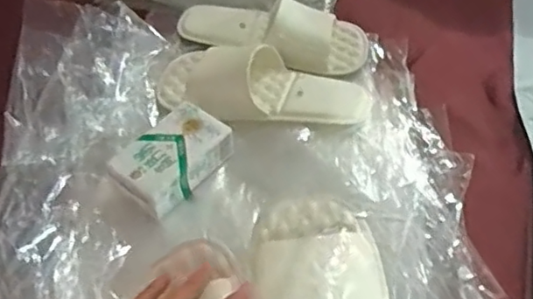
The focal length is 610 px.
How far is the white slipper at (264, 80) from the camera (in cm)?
67.9
